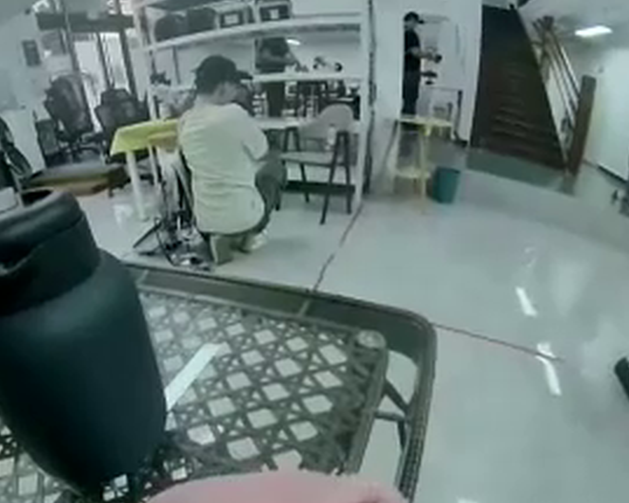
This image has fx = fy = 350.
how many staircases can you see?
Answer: one
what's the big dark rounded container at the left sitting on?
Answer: a dark lattice-top table
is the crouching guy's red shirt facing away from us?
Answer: his shirt isn't red, it's pale/whitish
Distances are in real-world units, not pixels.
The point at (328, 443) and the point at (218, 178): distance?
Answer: 168.0 centimeters
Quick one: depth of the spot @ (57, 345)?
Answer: 15.6 centimeters
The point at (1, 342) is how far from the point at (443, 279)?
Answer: 211.6 centimeters
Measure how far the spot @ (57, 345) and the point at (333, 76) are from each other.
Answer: 318.1 centimeters
